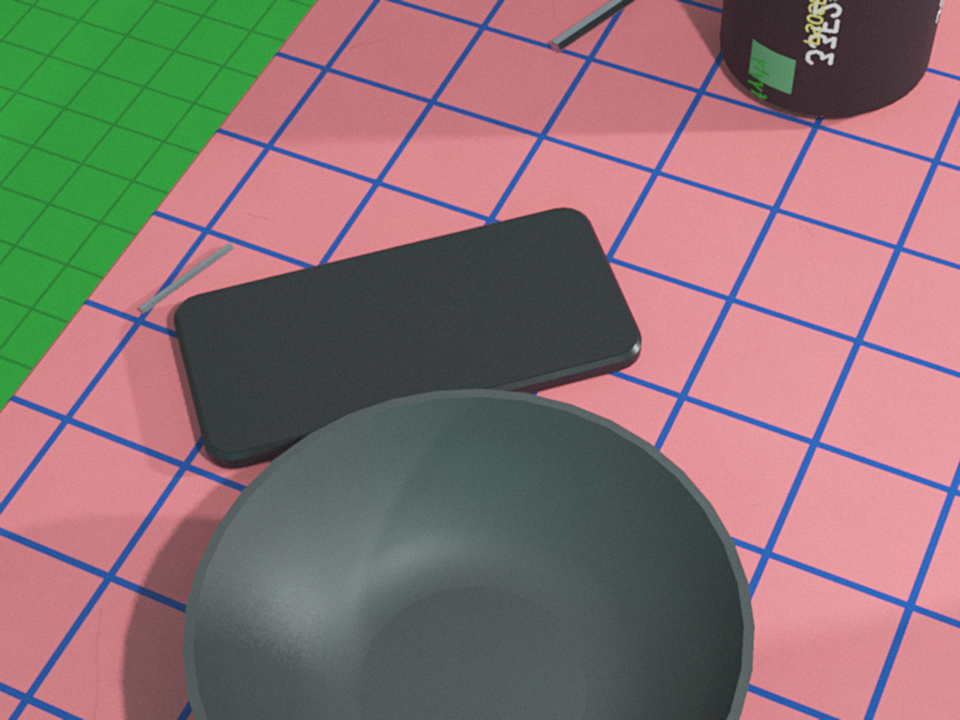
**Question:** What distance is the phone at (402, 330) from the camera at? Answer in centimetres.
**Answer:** 60.3 cm

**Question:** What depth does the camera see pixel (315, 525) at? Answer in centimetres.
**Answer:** 53.8 cm

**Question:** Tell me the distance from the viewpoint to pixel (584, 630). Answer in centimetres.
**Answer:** 53.6 cm

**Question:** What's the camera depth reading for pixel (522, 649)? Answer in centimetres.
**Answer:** 53.3 cm

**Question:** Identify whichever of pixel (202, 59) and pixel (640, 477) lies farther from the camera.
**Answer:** Pixel (202, 59)

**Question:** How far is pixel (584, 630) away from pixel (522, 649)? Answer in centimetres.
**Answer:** 1.9 cm

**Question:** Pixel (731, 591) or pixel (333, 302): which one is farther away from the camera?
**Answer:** Pixel (333, 302)

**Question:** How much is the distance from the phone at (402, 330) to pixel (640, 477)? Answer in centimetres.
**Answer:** 11.2 cm

